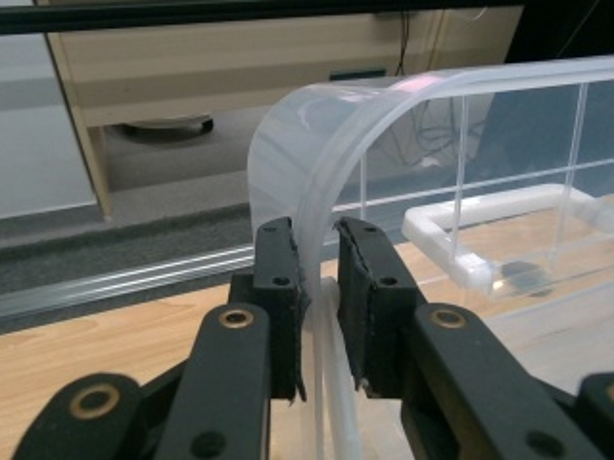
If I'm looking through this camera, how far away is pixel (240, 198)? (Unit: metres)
1.49

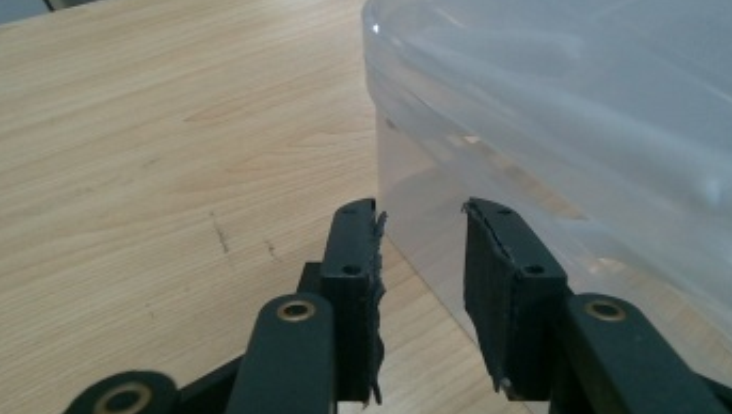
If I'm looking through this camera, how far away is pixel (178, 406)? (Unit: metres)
0.06

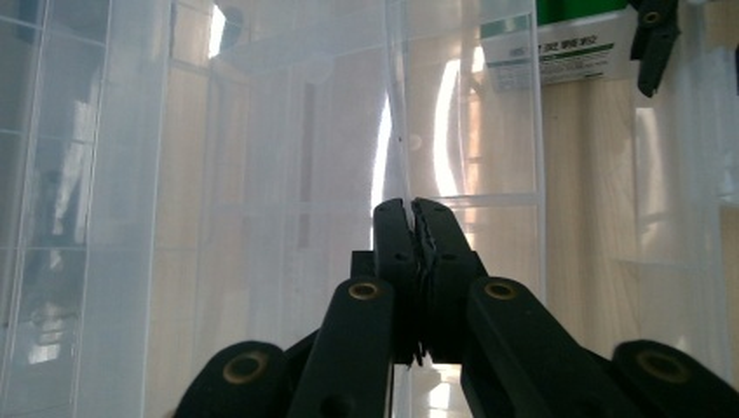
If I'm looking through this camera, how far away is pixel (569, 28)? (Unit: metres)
0.20

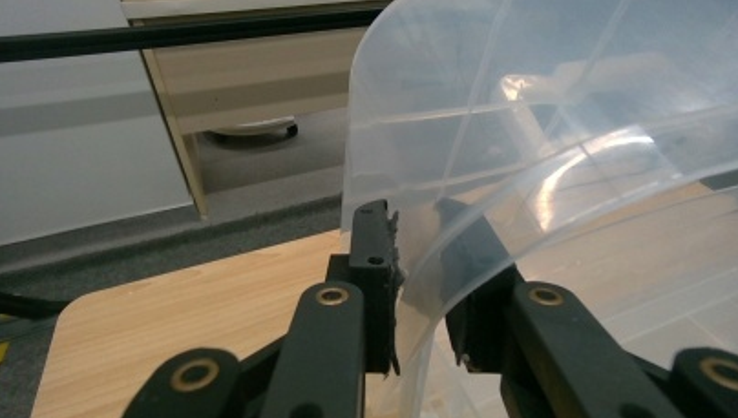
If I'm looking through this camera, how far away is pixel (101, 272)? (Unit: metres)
1.24

